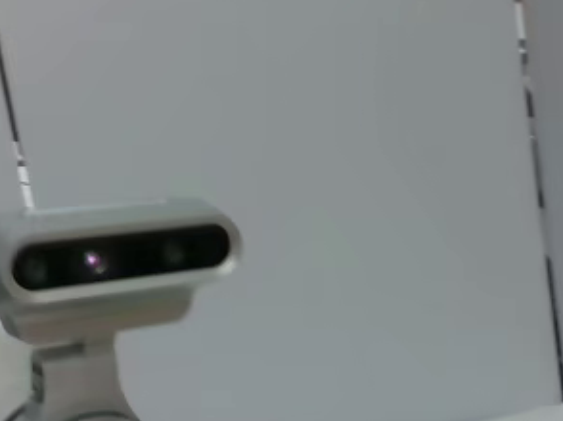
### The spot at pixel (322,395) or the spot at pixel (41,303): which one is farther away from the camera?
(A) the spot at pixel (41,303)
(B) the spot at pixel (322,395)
(B) the spot at pixel (322,395)

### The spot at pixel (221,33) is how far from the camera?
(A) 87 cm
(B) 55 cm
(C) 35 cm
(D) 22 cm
(A) 87 cm

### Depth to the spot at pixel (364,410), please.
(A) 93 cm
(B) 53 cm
(A) 93 cm

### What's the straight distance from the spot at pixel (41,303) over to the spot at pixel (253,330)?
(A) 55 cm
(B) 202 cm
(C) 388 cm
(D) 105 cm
(A) 55 cm

